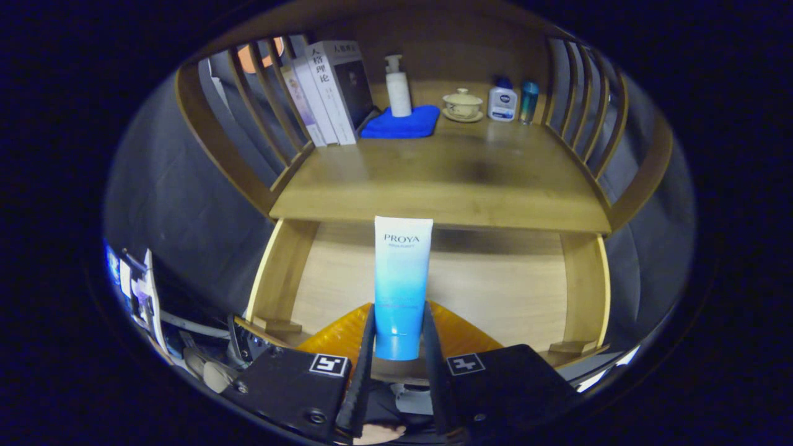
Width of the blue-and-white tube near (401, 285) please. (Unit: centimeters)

3.3 cm

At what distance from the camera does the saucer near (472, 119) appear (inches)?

13.4 in

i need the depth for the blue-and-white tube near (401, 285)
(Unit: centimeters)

11.8 cm

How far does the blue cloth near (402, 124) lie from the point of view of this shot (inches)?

13.7 in

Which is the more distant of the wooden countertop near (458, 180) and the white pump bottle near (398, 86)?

the white pump bottle

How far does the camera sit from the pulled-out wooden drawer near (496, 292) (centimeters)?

27.3 cm

